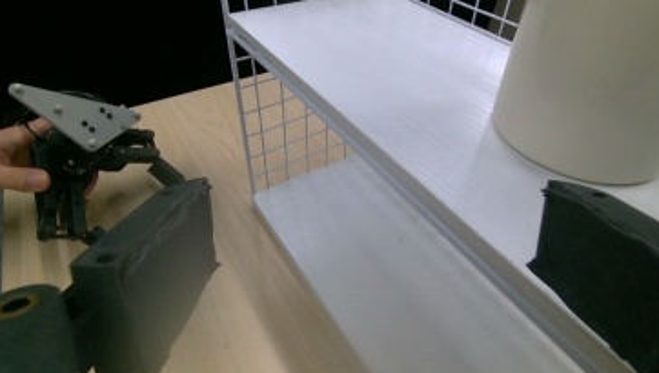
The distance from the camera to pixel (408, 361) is 29.8 cm.
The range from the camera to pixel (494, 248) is 13.5 cm.
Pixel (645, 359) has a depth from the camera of 6.7 cm.
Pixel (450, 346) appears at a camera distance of 30.5 cm.
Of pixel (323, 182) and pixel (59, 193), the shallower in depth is pixel (59, 193).
